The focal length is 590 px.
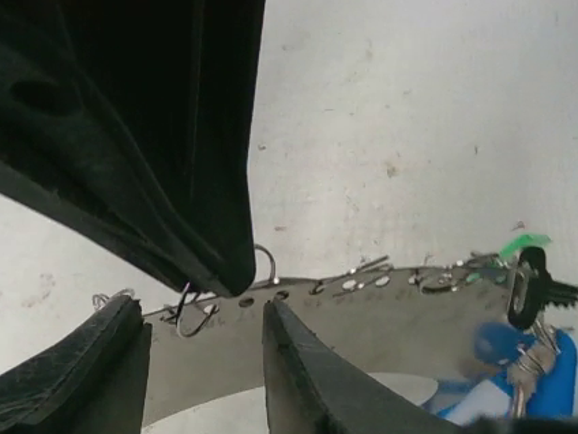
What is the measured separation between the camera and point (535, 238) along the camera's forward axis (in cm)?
27.6

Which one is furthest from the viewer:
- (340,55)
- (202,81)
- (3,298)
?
(340,55)

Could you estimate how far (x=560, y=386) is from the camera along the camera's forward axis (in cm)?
22.7

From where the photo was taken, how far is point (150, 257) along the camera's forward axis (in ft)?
0.401

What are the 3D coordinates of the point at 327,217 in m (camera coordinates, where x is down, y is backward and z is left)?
(0.001, -0.315, -0.019)

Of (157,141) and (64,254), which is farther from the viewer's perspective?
(64,254)

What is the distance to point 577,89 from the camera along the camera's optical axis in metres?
0.316

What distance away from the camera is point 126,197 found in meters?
0.101

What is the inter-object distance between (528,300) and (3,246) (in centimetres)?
32.7

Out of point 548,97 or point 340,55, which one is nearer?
point 548,97

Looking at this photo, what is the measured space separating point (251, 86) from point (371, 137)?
0.216 m

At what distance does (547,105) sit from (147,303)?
9.11 inches

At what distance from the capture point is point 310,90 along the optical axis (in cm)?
37.4

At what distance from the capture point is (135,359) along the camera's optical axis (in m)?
0.125

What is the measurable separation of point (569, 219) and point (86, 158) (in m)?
0.243

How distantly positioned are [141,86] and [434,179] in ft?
0.763

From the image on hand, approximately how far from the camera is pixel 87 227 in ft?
0.363

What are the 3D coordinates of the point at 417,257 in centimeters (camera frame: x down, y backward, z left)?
(1.9, -28.7, -6.0)

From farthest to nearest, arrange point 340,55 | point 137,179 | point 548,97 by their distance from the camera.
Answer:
point 340,55 > point 548,97 > point 137,179

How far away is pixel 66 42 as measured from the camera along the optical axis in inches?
2.74

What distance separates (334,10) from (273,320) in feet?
1.086

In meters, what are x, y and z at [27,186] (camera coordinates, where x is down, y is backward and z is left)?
(-0.005, -0.096, 0.044)
